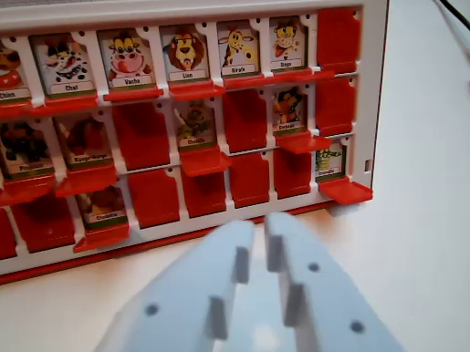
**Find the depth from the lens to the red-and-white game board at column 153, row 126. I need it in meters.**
0.181 m

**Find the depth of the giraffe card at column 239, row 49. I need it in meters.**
0.186 m

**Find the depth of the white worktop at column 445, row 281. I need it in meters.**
0.225 m

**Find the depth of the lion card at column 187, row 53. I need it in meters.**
0.178 m

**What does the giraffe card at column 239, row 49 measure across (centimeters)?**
2.4 cm

